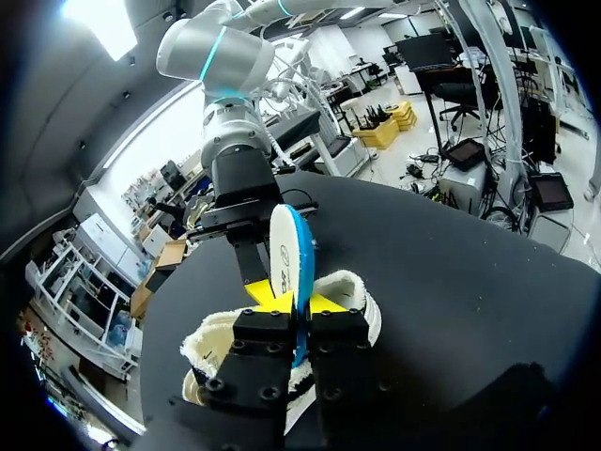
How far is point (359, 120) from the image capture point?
2040 mm

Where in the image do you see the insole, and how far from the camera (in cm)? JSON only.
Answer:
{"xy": [284, 249], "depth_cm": 11.6}

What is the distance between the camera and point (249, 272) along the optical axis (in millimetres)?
156

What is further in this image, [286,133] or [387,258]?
[286,133]

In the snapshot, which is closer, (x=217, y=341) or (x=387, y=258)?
(x=217, y=341)

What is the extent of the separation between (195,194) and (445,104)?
15.287 ft

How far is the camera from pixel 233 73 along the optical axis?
7.87 inches

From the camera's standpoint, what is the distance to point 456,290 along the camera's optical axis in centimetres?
13.2

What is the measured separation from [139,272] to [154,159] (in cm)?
247.0

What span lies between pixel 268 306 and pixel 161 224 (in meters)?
4.56

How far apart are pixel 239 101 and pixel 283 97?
1149mm

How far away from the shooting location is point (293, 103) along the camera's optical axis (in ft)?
5.64

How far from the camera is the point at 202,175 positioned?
3835mm

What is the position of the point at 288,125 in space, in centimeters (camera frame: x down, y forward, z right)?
(-67.8, 130.1, -9.7)

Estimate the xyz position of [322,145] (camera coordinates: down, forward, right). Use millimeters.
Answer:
(-564, 1409, 151)

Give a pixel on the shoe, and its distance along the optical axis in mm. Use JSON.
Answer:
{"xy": [353, 293], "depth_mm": 157}

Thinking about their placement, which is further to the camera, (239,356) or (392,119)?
(392,119)

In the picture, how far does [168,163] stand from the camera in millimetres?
3428

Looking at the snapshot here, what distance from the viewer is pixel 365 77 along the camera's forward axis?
446.9 centimetres
